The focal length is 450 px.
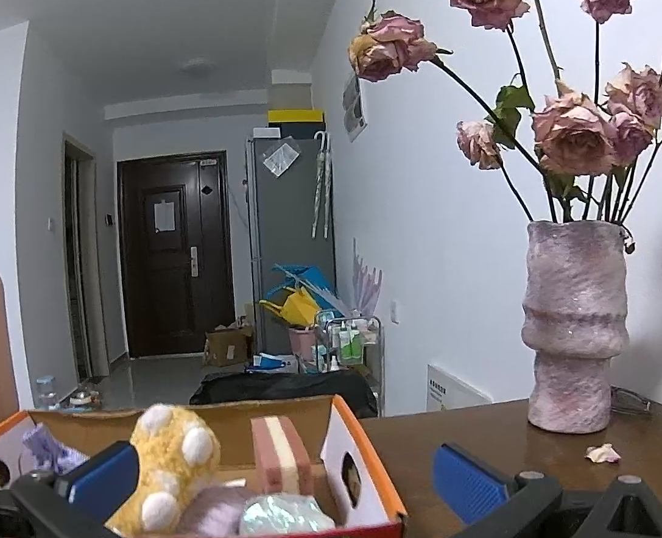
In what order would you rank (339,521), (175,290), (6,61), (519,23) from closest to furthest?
(339,521) < (519,23) < (6,61) < (175,290)

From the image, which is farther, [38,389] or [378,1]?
[38,389]

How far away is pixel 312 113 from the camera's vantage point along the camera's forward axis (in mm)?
3154

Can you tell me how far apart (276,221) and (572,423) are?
2673 millimetres

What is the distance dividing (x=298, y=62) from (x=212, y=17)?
854 millimetres

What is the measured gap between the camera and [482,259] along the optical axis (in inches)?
44.32

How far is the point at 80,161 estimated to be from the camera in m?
3.59

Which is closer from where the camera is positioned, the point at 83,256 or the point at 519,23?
the point at 519,23

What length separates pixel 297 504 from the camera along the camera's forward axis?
0.808ft

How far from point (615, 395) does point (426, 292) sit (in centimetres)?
102.8

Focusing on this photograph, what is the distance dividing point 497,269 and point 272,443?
0.88 meters

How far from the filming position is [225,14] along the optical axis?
9.118ft

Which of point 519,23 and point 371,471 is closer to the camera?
point 371,471

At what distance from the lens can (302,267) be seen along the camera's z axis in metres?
2.85

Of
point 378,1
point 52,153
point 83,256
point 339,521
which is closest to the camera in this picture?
point 339,521

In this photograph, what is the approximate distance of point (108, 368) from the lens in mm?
3683

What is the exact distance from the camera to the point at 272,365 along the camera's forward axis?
2814mm

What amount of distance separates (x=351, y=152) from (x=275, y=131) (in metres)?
0.80

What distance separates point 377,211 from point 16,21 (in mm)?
2661

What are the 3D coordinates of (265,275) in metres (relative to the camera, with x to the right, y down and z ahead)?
(-0.431, 0.038, 2.971)

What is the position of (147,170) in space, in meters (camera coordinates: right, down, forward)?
(-1.902, -1.091, 4.468)

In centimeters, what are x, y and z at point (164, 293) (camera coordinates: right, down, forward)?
(-173.7, 23.3, 452.2)

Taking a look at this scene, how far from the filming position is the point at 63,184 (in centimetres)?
305.7
